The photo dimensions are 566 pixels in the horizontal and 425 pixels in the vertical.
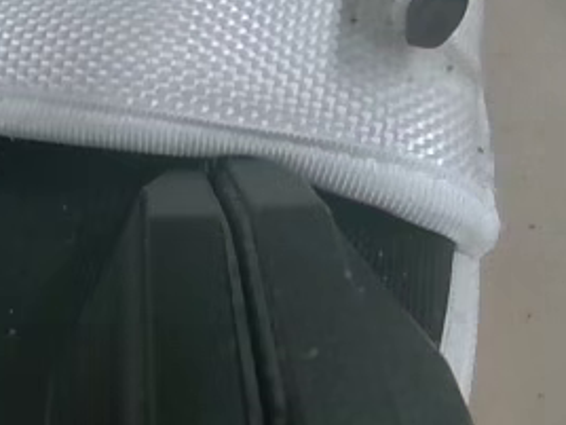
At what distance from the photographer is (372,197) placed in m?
0.095

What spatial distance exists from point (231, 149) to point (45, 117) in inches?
0.90

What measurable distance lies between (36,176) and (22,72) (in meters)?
0.014

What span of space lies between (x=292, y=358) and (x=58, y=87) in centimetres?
5.1

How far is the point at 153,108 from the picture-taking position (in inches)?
3.76

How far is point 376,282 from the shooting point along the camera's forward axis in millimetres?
72

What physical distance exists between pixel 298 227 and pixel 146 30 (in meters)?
0.038

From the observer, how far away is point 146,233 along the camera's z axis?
0.226ft

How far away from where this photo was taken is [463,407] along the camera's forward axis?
0.212ft

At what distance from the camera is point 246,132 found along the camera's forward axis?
95 mm

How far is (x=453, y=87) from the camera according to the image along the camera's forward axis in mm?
102

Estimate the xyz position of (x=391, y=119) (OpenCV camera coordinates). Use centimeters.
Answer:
(1.2, -1.1, 9.7)

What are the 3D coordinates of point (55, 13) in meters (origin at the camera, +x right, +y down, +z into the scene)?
(-0.028, -0.025, 0.099)

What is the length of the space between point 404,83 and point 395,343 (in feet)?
0.139

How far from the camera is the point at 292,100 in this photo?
0.315 feet

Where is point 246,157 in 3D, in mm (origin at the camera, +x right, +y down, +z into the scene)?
(-4, -6, 88)

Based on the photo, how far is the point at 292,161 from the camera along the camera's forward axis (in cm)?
9.5
